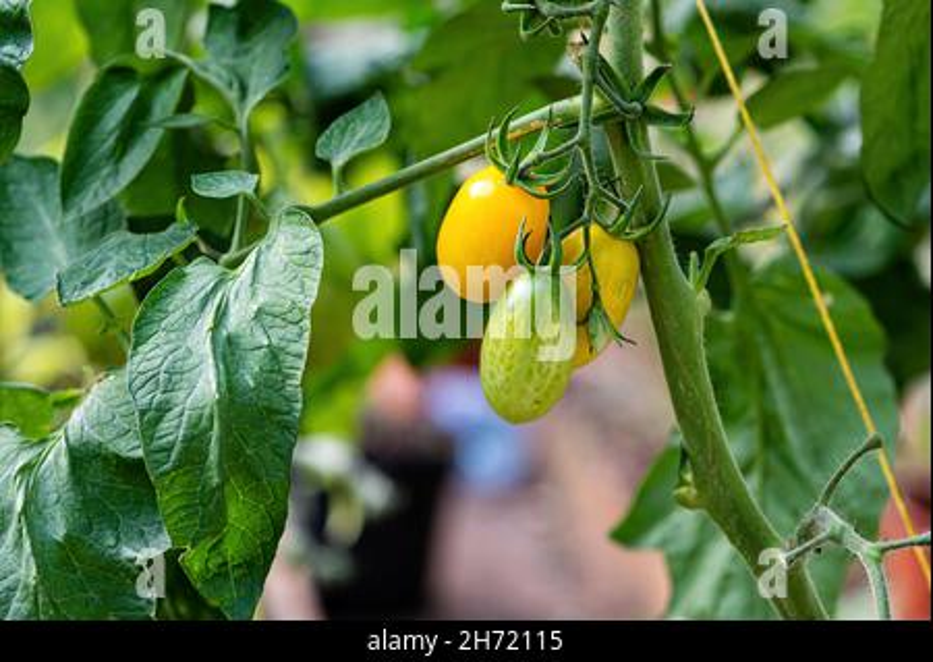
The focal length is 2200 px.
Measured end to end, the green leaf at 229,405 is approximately 9.9 centimetres.
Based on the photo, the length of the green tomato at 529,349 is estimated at 3.9 centimetres.
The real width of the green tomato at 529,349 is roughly 2.4 centimetres.
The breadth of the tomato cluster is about 4.8 centimetres.
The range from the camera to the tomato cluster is 57.1 centimetres.
